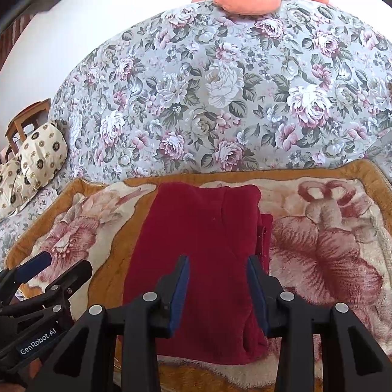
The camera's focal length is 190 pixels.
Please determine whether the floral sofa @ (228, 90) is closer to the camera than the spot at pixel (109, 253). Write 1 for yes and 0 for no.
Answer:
0
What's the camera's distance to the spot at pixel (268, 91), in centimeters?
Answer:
Approx. 39.8 centimeters
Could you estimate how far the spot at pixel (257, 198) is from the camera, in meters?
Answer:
Approx. 0.249 meters
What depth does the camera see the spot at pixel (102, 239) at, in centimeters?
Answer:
Approx. 37.5 centimeters
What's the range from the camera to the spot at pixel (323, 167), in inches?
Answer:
Approx. 15.5 inches
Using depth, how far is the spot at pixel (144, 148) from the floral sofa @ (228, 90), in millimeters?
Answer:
Approx. 293 millimeters
